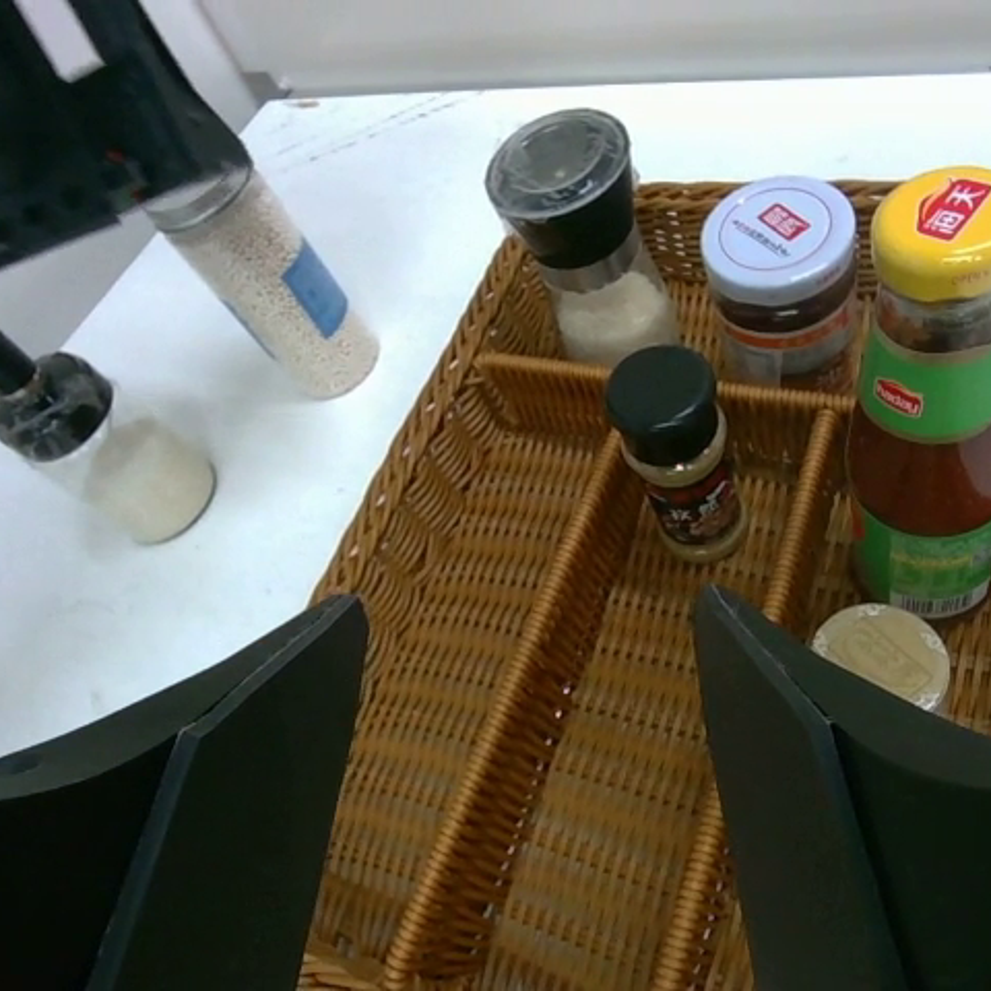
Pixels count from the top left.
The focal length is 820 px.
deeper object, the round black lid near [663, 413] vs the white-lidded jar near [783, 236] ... The white-lidded jar
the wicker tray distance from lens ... 32.3 centimeters
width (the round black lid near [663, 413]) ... 3.7 centimeters
